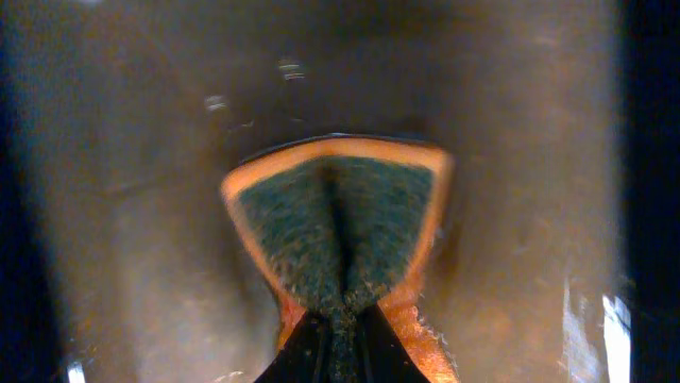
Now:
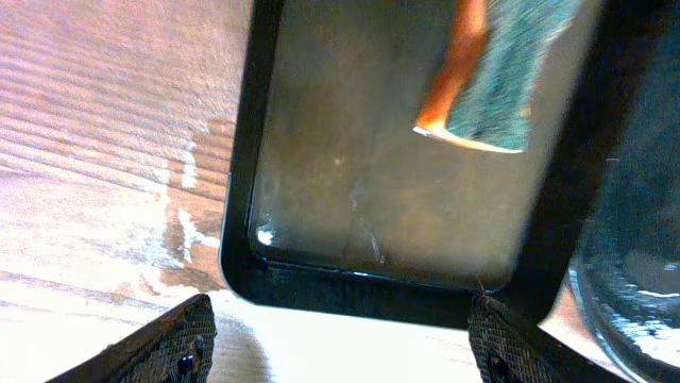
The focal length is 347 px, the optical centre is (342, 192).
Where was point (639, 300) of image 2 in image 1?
out of view
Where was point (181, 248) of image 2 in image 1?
out of view
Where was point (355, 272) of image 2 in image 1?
out of view
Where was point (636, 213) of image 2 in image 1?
out of view
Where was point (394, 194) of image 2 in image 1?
out of view
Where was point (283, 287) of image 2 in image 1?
out of view
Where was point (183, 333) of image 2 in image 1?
on the gripper
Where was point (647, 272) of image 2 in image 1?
out of view
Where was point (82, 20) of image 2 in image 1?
out of view
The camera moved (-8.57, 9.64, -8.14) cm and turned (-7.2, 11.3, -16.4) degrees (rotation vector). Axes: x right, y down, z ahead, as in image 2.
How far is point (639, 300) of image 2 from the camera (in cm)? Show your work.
Match in image 1: out of view, so can't triangulate
Estimated depth ≈ 24.3 cm
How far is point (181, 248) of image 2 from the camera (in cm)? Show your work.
Match in image 1: out of view, so can't triangulate
Estimated depth ≈ 20.5 cm
